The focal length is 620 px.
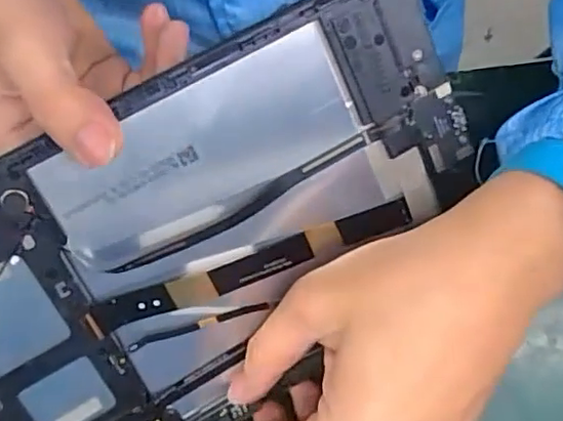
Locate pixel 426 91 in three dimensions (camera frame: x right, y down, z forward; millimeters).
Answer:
(64, -53, 276)

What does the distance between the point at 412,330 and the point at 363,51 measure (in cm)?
11.5

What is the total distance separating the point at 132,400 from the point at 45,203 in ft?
0.310

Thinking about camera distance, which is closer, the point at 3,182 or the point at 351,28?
the point at 3,182

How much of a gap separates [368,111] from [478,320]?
3.81 inches

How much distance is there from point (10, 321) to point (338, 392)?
13.2 cm

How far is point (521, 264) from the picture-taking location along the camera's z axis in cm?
22.7

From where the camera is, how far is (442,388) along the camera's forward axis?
0.228 metres

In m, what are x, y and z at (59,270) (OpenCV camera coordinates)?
(-0.089, 0.024, 0.249)

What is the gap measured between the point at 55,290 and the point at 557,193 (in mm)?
194

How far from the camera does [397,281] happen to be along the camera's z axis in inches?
9.22

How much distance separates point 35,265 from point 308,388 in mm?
135

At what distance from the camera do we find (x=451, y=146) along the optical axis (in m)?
0.285

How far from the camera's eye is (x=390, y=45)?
26.2 centimetres

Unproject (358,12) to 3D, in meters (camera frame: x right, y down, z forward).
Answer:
(0.032, -0.082, 0.254)

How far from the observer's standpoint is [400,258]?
23.8cm

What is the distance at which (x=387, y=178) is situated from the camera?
283mm

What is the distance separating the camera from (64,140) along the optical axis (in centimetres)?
22.3

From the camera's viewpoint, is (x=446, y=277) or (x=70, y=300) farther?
(x=70, y=300)

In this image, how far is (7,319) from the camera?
0.249 m

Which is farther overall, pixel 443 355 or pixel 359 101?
pixel 359 101

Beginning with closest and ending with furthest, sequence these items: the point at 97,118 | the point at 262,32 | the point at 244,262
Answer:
the point at 97,118, the point at 262,32, the point at 244,262

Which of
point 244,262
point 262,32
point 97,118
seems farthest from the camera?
point 244,262
